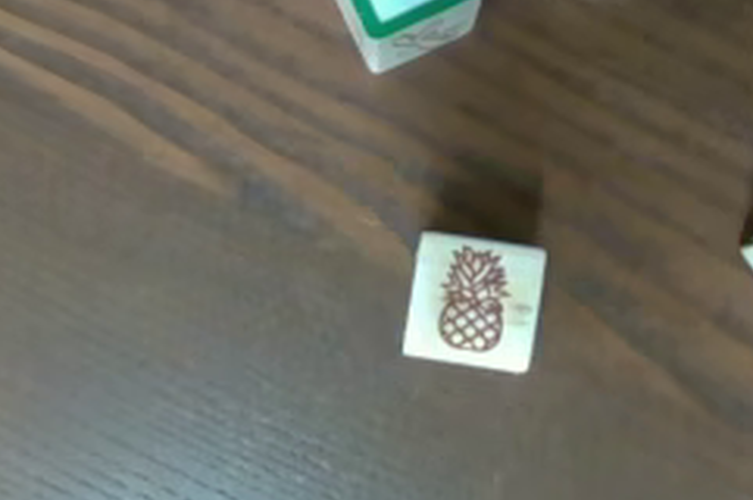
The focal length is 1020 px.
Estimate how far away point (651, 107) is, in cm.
26.9
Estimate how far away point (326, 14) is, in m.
0.273
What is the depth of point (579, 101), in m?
0.270
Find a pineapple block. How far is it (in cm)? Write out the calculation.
Position in the image: (479, 276)
Opposite edges: (414, 293), (537, 311)
Span in pixels = √((537 − 414)² + (311 − 293)²) = 124 px
True span ≈ 2.9 cm
Distance = focal length × true span / span in pixels = 1020 × 2.9 / 124 = 23.9 cm
